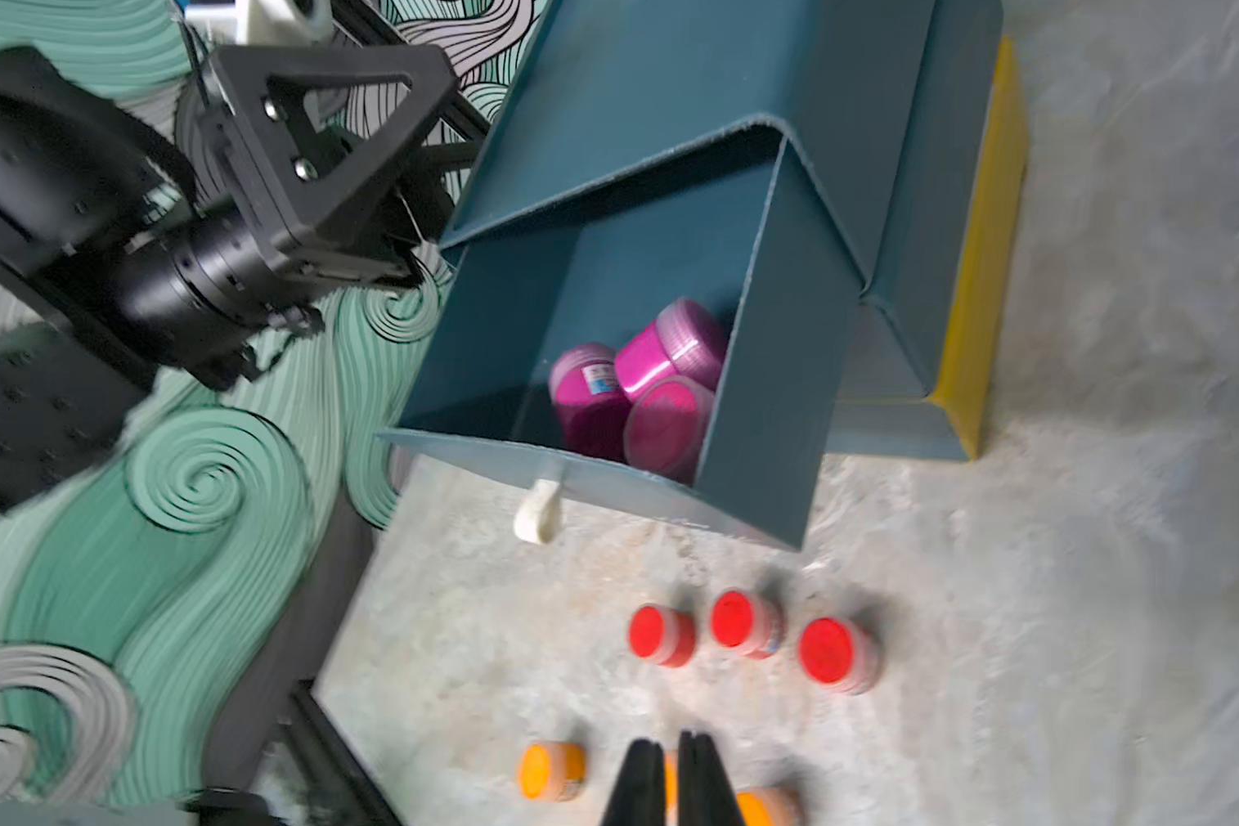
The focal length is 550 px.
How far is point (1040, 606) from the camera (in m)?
0.244
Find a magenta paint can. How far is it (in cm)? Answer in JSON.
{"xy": [670, 420], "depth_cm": 17.1}
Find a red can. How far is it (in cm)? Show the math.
Position in the image: (658, 628)
Opposite edges: (630, 625), (694, 646)
Apparent span = sqrt((694 - 630)^2 + (646 - 625)^2) = 67 px
Real span: about 4.3 cm
Depth = focal length * real span / apparent span = 550 * 4.3 / 67 = 35.3 cm
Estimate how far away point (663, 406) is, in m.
0.174
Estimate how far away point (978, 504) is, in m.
0.275
